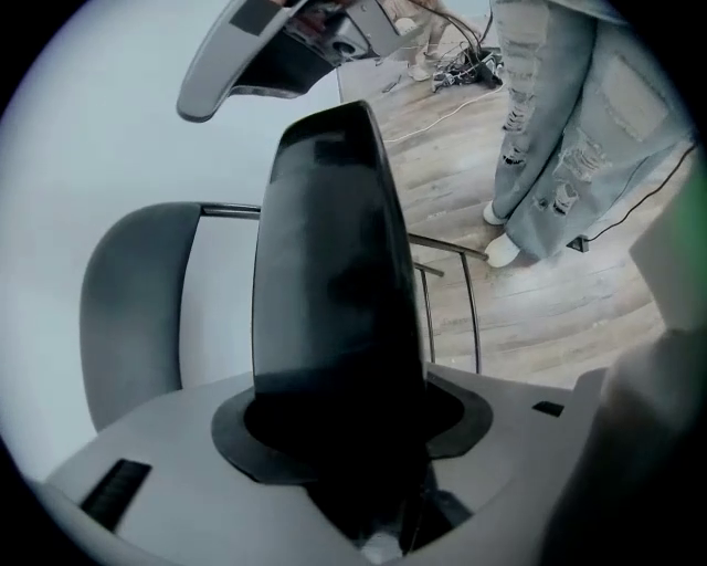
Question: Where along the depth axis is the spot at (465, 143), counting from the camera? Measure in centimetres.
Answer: It's 63.7 cm away.

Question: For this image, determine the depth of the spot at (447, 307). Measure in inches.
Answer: Roughly 25.3 in from the viewpoint.

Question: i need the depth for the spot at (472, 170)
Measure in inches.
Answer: Somewhere near 24.3 in.

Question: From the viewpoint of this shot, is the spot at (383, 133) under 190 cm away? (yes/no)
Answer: Yes.

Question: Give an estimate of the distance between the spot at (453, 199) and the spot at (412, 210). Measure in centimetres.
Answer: Estimated: 20.6 cm.

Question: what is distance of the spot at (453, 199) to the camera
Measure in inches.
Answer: 26.3 in.

